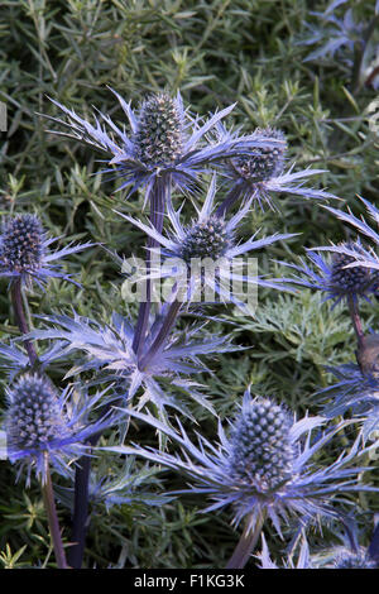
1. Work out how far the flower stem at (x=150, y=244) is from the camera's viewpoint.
44.6 cm
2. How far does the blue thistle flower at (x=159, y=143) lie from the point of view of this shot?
43.5 cm
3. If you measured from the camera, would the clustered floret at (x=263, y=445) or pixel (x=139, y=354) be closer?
the clustered floret at (x=263, y=445)
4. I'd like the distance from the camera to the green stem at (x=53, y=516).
39.0 cm
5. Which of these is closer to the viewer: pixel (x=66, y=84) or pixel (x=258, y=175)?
pixel (x=258, y=175)
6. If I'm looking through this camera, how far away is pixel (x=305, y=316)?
55.2 cm
